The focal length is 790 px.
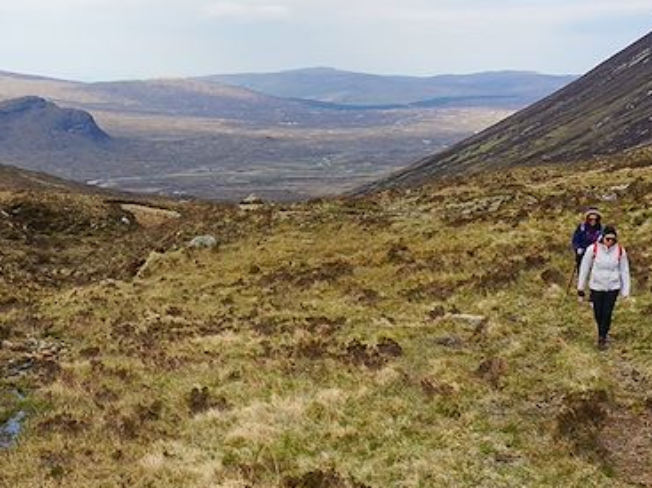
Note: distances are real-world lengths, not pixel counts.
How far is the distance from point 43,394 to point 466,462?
12.4 m

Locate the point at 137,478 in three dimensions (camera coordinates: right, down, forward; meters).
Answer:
(-4.08, 5.07, 16.87)

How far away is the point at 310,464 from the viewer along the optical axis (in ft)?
57.0

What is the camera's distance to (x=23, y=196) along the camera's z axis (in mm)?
55800

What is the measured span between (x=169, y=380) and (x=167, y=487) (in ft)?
25.4

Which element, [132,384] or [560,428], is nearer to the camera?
[560,428]

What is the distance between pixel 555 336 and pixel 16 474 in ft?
51.1

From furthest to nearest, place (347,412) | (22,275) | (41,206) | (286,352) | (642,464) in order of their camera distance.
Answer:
(41,206) → (22,275) → (286,352) → (347,412) → (642,464)

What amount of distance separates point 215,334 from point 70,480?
1213cm

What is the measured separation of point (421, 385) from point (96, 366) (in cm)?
1046

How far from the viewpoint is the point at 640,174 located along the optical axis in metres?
49.3

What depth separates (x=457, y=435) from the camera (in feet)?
60.5

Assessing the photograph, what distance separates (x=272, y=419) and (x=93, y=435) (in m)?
4.53

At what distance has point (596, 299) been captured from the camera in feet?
74.9

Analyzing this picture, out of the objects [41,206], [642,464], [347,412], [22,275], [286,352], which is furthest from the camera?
[41,206]

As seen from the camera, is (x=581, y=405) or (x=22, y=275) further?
(x=22, y=275)

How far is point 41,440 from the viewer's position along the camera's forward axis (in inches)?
753

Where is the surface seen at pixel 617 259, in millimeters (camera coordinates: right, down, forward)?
(7347, 384, 22005)

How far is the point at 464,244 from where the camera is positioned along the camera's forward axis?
129 feet

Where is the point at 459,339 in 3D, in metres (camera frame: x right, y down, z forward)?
(3.99, 2.96, 25.76)

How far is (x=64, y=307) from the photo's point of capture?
109 ft

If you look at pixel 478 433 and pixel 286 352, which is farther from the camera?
pixel 286 352

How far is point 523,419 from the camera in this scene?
1912 centimetres
